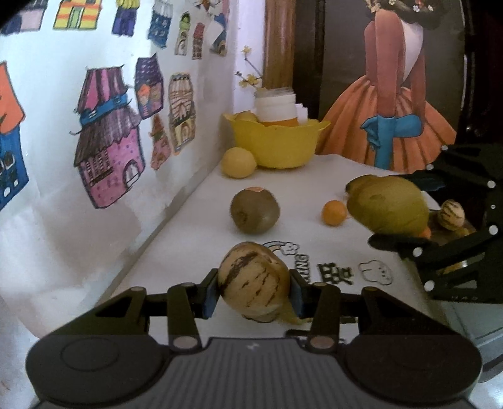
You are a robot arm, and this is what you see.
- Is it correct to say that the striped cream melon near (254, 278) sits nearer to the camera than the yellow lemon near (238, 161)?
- yes
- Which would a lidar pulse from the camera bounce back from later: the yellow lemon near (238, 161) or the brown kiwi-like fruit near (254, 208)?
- the yellow lemon
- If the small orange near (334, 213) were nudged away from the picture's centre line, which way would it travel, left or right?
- right
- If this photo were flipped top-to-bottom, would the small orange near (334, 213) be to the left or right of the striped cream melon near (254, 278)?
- right
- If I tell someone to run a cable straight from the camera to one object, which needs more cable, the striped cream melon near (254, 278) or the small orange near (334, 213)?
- the small orange
